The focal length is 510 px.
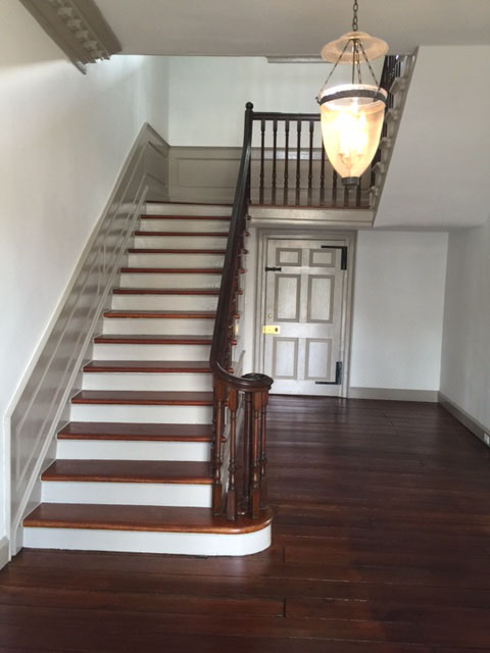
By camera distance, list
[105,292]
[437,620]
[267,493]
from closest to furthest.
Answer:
[437,620] → [267,493] → [105,292]

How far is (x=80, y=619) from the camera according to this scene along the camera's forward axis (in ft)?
7.23

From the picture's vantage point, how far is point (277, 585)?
2471 millimetres

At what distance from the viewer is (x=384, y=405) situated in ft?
19.9

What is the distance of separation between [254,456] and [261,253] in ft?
12.3

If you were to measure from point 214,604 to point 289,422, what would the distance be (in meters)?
2.96

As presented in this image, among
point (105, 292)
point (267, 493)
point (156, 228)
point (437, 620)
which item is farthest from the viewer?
point (156, 228)

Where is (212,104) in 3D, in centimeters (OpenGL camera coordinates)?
(-44, 303, -696)

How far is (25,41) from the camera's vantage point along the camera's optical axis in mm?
2656

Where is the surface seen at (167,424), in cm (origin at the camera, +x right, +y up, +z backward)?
(-52, -66, -344)

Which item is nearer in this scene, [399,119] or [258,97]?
[399,119]

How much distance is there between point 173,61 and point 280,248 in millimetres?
3018

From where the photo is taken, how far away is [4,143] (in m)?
2.48

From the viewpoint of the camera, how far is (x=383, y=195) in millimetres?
4758

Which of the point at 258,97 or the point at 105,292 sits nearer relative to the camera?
the point at 105,292

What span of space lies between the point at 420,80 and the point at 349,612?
10.7 feet

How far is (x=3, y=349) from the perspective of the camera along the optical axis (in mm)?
2553

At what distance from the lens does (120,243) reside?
462 cm

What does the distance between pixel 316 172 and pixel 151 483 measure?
533cm

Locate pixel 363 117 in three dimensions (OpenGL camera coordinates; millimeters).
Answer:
(590, 1035, -2529)

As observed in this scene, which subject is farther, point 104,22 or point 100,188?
point 100,188

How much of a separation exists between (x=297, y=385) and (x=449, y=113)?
143 inches

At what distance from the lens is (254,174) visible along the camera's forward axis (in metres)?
7.28
